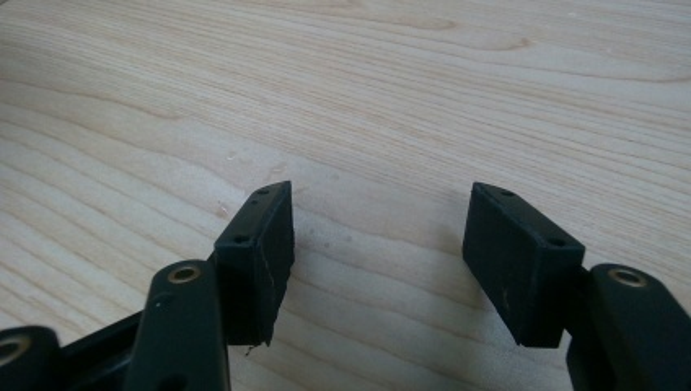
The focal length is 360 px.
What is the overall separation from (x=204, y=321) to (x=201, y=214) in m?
0.069

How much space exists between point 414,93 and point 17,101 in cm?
16.1

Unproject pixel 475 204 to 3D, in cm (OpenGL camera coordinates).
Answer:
(3.3, -0.2, -8.9)

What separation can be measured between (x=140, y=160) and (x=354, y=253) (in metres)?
0.085

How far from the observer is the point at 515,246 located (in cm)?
7.2

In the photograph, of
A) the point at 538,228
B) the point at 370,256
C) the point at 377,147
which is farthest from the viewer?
the point at 377,147

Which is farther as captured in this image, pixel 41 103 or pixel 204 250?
pixel 41 103

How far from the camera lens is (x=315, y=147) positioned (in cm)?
13.0

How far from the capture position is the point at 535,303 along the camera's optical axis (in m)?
0.068

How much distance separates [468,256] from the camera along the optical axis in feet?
0.350

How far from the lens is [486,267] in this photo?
8.3cm

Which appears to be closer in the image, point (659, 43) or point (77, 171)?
point (77, 171)

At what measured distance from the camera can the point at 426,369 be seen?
0.094 meters

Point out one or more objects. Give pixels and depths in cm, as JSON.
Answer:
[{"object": "bare wooden table", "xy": [367, 98], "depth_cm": 14.2}]

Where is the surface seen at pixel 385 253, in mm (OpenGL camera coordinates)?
(13, -18, -110)

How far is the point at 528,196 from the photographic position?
0.393ft

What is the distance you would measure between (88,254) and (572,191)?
160 millimetres

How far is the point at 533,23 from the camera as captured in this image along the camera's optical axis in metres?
0.165
